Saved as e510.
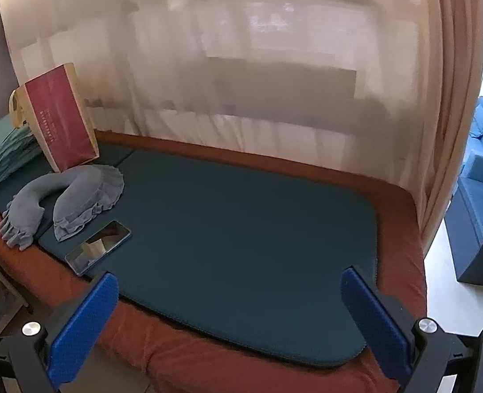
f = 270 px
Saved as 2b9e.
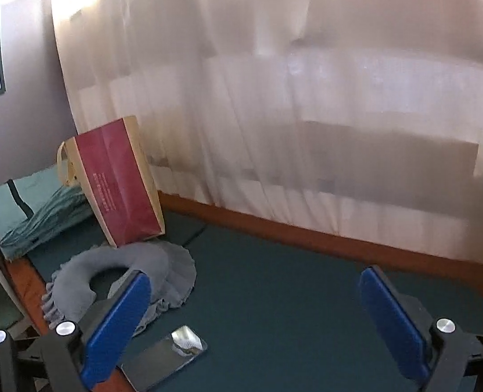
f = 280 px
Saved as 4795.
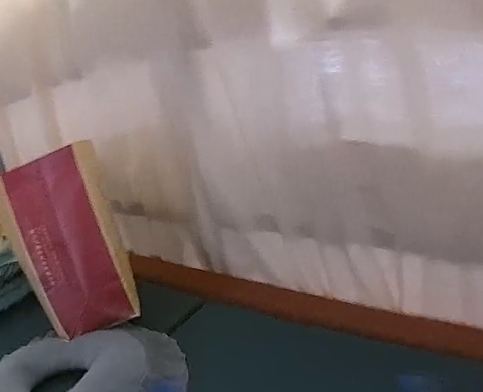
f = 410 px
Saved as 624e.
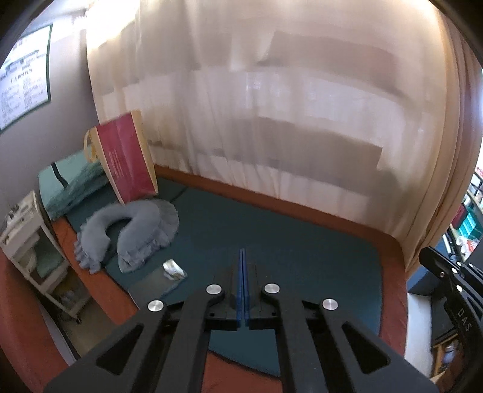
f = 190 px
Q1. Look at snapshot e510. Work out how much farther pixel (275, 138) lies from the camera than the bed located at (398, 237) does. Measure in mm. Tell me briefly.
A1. Estimated 239 millimetres.

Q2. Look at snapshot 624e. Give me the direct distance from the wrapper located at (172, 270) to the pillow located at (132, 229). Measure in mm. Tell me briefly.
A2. Straight line: 192 millimetres.

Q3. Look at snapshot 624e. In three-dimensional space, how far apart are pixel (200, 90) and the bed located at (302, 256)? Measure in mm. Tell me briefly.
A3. I get 665 millimetres.

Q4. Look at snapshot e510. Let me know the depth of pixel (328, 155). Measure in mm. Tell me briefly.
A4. About 792 millimetres.

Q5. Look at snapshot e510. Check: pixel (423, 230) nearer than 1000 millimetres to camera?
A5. Yes

